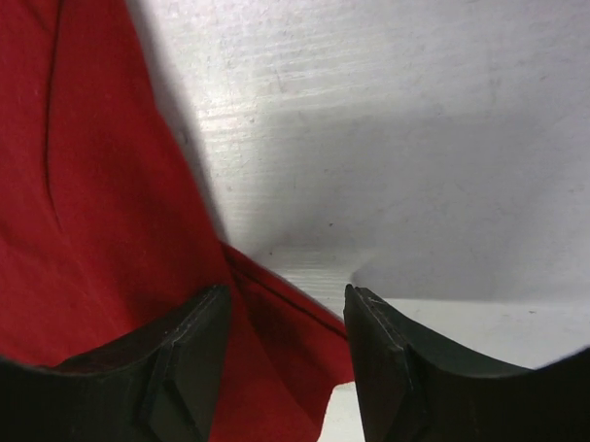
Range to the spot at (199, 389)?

roughly 9.5 centimeters

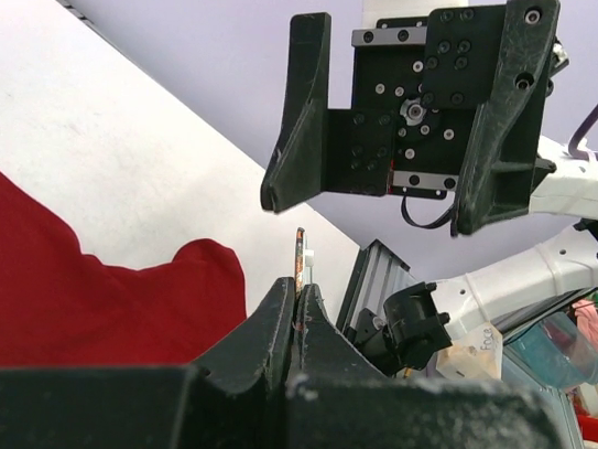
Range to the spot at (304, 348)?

roughly 8.6 centimeters

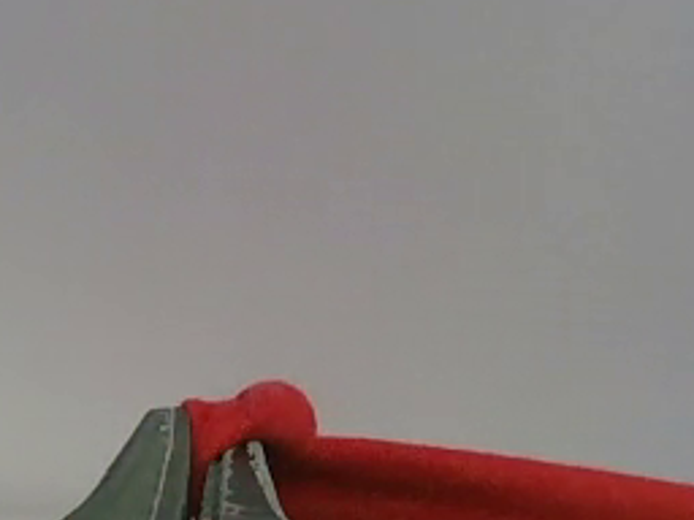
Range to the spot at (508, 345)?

roughly 96.6 centimeters

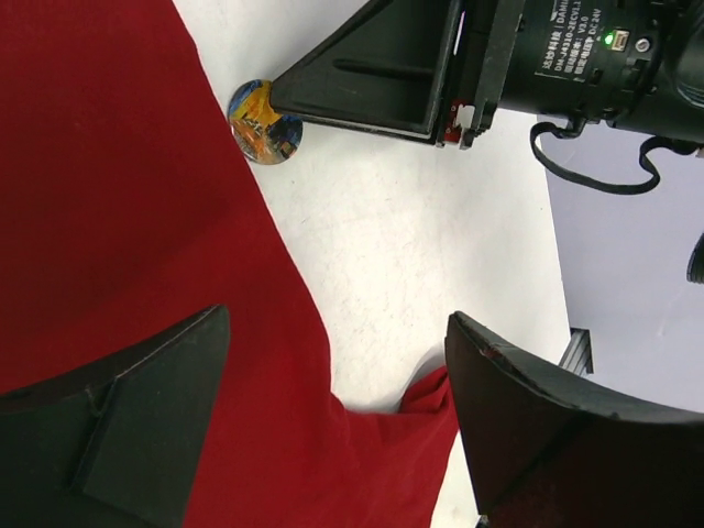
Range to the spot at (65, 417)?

roughly 6.5 centimeters

